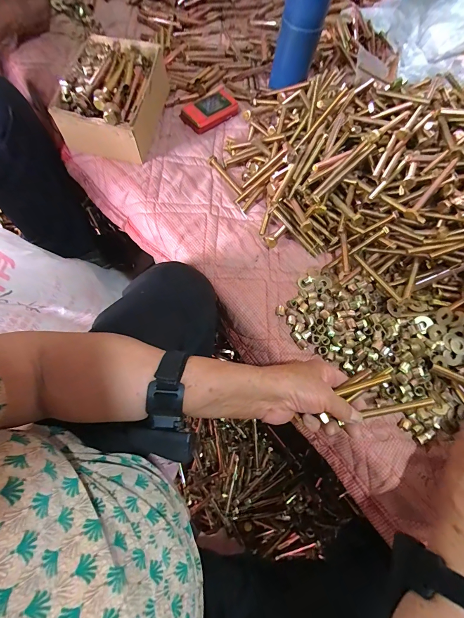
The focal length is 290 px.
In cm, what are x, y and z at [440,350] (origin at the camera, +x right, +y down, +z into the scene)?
(28.1, 5.6, 39.0)

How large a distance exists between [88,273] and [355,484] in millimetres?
667

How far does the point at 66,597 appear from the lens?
0.728ft

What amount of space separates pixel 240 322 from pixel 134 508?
251 mm

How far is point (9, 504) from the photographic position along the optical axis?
0.22 metres

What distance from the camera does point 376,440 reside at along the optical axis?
36.5 cm

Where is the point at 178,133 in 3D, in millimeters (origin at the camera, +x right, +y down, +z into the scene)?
(-98, -321, 529)

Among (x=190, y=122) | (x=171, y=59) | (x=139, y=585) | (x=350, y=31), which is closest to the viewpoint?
(x=139, y=585)

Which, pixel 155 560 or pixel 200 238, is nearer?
pixel 155 560

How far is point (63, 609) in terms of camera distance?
21.7 centimetres

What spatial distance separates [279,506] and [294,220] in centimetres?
56.8

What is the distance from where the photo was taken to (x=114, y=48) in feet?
1.48

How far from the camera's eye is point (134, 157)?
1.564 feet

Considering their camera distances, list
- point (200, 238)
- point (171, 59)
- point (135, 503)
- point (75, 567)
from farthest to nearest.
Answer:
1. point (171, 59)
2. point (200, 238)
3. point (135, 503)
4. point (75, 567)

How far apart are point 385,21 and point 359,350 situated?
79.2 cm

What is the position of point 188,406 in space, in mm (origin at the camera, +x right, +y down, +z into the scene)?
(-44, 100, 296)

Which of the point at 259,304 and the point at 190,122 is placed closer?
the point at 259,304

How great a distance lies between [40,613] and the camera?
0.21 metres

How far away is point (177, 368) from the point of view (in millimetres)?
301

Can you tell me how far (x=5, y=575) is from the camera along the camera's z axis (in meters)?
0.20

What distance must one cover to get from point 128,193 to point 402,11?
77.3cm

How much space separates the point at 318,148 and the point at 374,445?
417 mm

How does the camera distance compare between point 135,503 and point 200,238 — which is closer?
point 135,503
